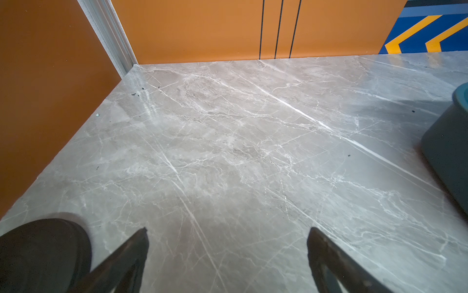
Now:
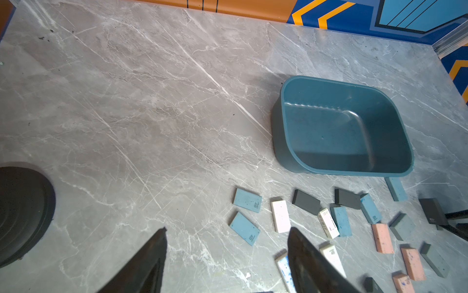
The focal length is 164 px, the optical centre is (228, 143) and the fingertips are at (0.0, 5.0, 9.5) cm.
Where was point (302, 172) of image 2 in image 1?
out of view
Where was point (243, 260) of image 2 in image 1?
out of view
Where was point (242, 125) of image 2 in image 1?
[372, 171]
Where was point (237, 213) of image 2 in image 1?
out of view
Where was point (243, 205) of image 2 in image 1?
out of view
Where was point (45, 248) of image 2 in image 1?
out of view
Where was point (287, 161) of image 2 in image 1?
out of view
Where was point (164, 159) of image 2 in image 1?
[248, 224]
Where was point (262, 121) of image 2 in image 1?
[406, 165]
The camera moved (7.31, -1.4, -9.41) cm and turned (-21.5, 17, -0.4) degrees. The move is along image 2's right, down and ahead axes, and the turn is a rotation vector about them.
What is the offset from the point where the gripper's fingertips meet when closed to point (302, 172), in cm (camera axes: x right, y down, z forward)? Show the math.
In image 1: out of view, so can't triangulate
Depth ≈ 26.9 cm
Right of the camera ≈ 12.0 cm
Down from the camera ≈ 4.3 cm
From the fingertips = (right, down, depth) - fingertips = (12.0, 4.3, 26.9) - (0.0, 5.0, 9.5) = (12.0, -0.7, 17.4) cm
Between the fingers? no
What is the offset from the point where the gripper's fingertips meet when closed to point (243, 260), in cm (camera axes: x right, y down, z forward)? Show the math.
In image 1: out of view, so can't triangulate
Depth ≈ 24.3 cm
Right of the camera ≈ 2.2 cm
Down from the camera ≈ 16.2 cm
From the fingertips = (right, down, depth) - fingertips = (2.2, 16.2, 24.3) - (0.0, 5.0, 9.5) = (2.2, 11.2, 14.8) cm
Between the fingers? no
